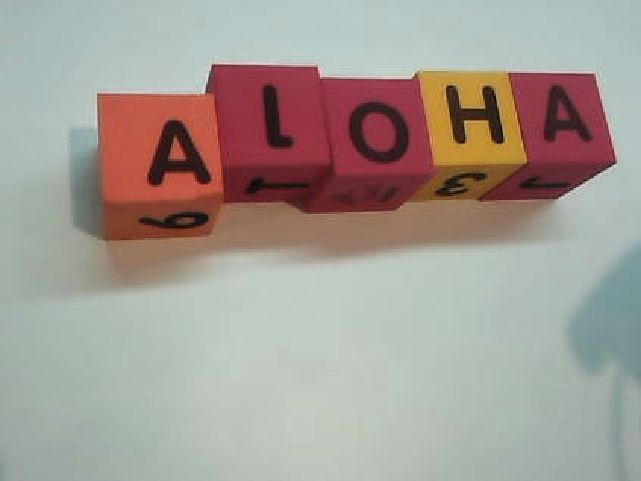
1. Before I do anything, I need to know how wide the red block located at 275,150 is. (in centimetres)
4.9 cm
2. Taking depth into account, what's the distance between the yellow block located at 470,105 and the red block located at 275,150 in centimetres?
10.5 cm
